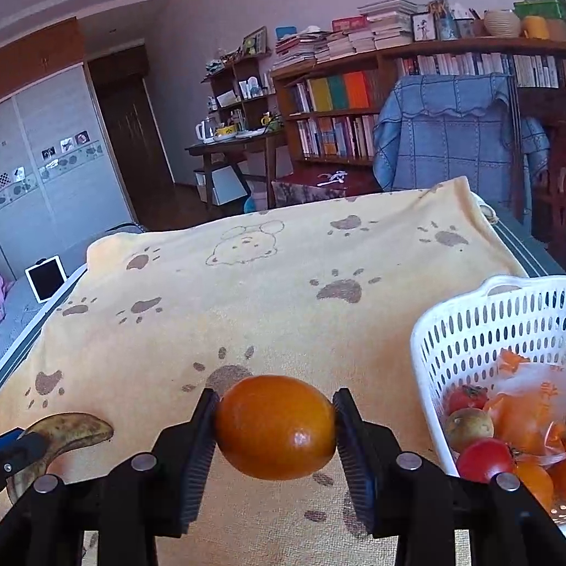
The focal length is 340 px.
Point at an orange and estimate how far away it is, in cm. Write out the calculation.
Position in the image: (275, 423)
Edge pixels: (215, 427), (334, 427)
Size in the image = 334 − 215 = 119 px
Real size ≈ 3.7 cm
Distance = focal length × real size ÷ size in the image = 340 × 3.7 ÷ 119 = 10.6 cm
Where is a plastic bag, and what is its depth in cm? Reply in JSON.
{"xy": [532, 396], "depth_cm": 14.4}
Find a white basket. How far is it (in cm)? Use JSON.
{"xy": [550, 319], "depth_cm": 19.1}
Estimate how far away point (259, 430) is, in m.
0.097
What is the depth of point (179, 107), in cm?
364.1
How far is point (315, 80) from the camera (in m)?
1.508
